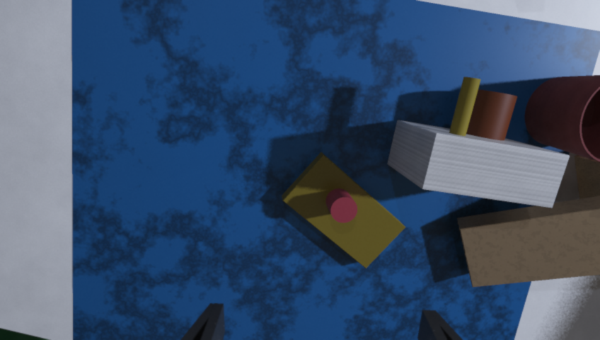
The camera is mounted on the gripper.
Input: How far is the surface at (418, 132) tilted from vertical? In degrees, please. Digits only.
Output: 0
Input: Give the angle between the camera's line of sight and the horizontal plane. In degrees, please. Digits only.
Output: 75
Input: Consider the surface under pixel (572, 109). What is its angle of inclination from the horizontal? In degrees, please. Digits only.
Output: 88
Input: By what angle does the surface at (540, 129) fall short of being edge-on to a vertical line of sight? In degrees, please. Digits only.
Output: 3
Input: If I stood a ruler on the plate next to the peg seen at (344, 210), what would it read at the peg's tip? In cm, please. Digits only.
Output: 2
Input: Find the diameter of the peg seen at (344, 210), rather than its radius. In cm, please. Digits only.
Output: 2
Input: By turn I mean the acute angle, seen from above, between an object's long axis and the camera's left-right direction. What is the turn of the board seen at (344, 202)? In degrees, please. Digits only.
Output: 42
